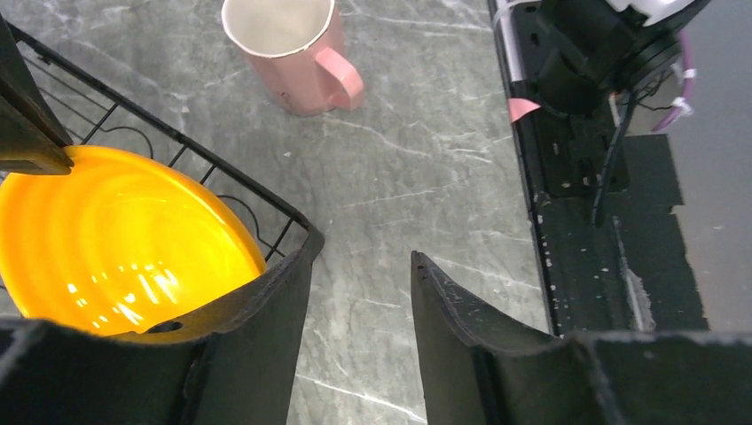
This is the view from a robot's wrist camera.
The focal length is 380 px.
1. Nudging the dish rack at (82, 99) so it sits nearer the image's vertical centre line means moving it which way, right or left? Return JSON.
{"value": "right"}
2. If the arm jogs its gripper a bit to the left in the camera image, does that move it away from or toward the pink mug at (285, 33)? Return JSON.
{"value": "toward"}
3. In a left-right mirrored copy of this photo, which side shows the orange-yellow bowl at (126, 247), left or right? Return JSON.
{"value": "right"}
